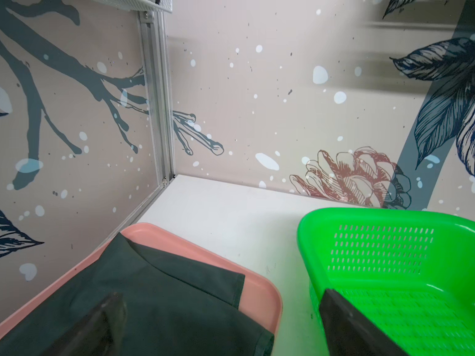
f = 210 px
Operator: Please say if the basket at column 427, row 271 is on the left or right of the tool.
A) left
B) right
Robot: B) right
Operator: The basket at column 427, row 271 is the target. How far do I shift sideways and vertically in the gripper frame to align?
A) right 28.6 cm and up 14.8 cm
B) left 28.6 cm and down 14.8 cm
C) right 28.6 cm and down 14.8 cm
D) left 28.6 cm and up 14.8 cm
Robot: C) right 28.6 cm and down 14.8 cm
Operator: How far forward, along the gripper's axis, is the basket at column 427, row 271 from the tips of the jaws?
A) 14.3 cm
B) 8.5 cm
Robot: A) 14.3 cm
